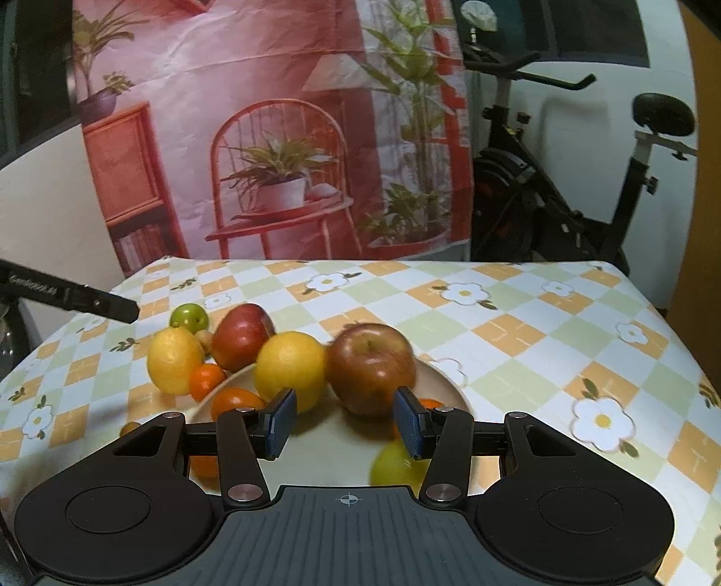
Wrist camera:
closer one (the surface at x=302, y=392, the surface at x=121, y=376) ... The surface at x=302, y=392.
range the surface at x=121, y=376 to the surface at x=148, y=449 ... 316 millimeters.
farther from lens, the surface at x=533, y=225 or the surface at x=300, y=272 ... The surface at x=533, y=225.
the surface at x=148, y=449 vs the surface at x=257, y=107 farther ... The surface at x=257, y=107.
